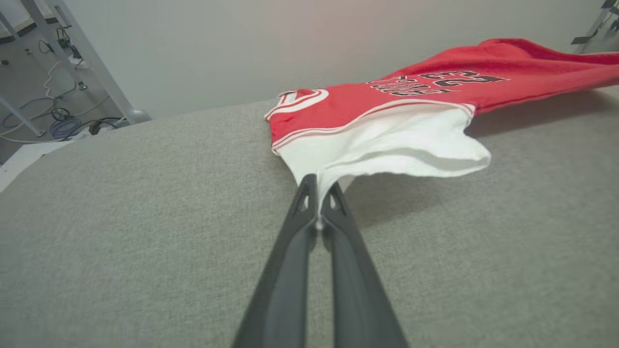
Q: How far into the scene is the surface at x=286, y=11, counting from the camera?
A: 43.0 centimetres
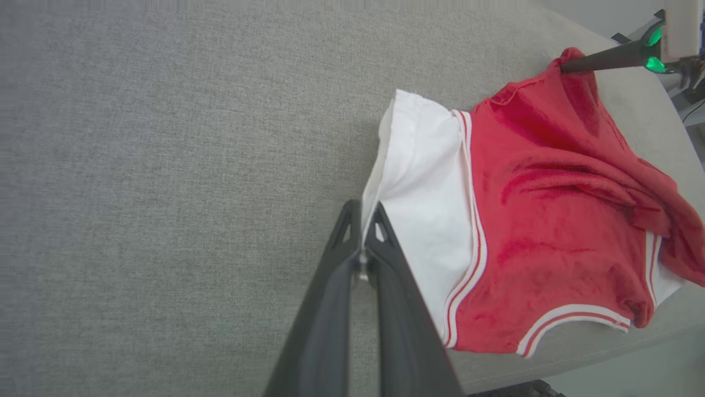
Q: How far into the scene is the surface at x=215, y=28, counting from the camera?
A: 19.1 centimetres
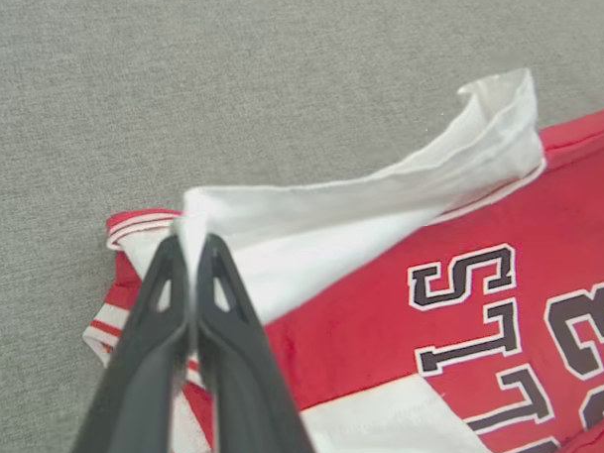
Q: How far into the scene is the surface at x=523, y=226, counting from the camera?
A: 30.3 centimetres
